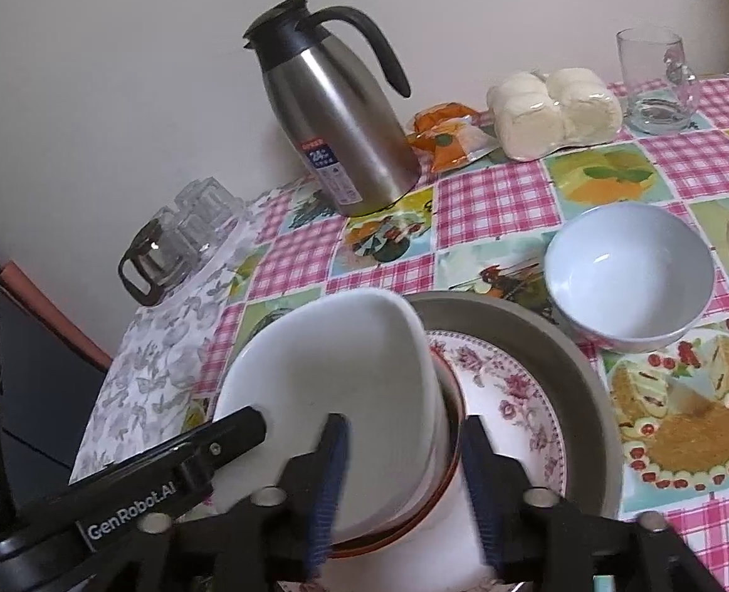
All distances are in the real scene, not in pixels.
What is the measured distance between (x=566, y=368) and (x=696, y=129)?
38.4cm

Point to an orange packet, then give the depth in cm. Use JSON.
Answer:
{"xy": [445, 132], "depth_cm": 42.3}

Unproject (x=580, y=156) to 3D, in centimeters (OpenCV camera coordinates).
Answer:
(22.6, -15.5, 34.6)

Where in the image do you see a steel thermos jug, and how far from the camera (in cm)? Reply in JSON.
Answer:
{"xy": [330, 107], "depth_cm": 37.8}

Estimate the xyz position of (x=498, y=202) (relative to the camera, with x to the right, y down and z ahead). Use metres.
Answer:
(0.131, -0.094, 0.358)

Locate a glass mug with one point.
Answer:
[655, 76]

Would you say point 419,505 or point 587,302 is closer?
point 419,505

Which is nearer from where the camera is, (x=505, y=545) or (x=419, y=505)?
(x=505, y=545)

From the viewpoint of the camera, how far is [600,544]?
2.22 inches

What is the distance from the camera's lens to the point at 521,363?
0.191 meters

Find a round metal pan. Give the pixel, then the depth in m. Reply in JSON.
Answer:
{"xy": [587, 383], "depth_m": 0.161}

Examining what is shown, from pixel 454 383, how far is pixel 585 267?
14.8cm

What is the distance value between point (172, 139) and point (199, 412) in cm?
54.3

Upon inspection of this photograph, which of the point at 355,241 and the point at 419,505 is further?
the point at 355,241

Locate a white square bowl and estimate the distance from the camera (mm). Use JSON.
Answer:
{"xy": [342, 376], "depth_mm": 181}

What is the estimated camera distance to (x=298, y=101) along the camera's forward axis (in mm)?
376

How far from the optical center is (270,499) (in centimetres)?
7.5

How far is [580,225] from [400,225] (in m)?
0.217

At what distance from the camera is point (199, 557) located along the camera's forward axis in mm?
62

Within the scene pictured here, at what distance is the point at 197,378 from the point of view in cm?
42.8

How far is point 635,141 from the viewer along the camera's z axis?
1.065ft

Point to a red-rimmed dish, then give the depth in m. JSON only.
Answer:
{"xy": [452, 414], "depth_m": 0.148}

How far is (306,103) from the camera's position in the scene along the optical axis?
1.236ft
